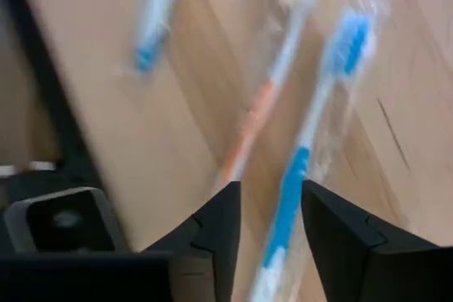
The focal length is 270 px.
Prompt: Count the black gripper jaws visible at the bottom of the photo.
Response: There are two black gripper jaws.

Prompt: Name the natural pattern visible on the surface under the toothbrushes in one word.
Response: Woodgrain

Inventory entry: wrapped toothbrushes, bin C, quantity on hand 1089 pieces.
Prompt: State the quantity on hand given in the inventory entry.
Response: The quantity on hand is 1089 pieces.

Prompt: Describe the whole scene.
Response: A black gripper is positioned over a light wooden surface, with a blue and white toothbrush in clear wrapping between its jaws. An orange and white toothbrush lies beside it, and another blue and white item is near the top. The picture is blurry, and dark objects are visible along the left side.

Prompt: What's the fingertip-to-target distance if the target is the wrapped blue toothbrush located at (319,118)?
Response: 4.4 cm

